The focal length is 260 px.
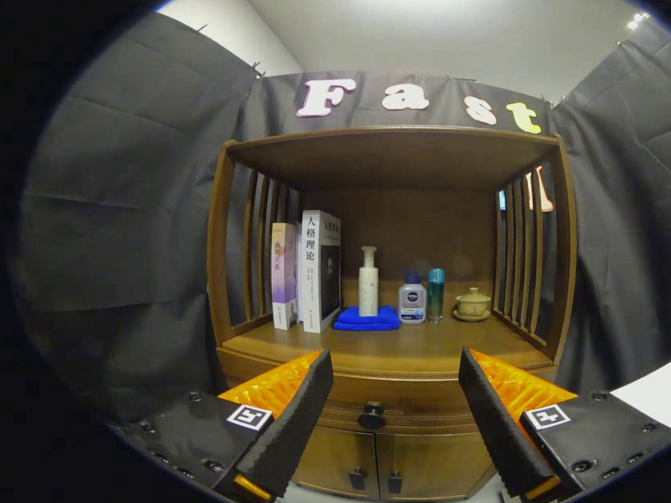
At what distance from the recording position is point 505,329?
41.5cm

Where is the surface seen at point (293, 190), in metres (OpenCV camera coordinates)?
(-0.117, -0.183, 0.674)

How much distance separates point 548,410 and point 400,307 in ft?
1.607

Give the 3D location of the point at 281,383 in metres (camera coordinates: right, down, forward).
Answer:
(-0.030, 0.070, 0.108)

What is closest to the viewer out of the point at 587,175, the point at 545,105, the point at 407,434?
the point at 407,434

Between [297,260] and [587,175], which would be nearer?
[297,260]

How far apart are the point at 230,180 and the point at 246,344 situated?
1.035ft

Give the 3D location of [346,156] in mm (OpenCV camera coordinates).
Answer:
(11, -189, 427)

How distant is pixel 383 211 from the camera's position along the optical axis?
655mm

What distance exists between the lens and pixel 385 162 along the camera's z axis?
445 mm

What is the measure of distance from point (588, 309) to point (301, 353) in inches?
42.99

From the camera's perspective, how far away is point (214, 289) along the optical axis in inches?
15.51

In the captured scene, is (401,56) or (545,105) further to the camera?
(401,56)

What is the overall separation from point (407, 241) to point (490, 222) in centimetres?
22.6

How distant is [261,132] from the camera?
1067 mm

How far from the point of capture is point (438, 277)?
0.517m

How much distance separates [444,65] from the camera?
1.154m

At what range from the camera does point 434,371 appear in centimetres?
29.7

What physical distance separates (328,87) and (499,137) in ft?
3.794

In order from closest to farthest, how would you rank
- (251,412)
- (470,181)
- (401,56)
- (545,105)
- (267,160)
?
1. (251,412)
2. (267,160)
3. (470,181)
4. (545,105)
5. (401,56)

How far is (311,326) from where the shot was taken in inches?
18.94

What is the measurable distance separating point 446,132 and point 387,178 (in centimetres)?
25.0

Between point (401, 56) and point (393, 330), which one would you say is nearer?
point (393, 330)
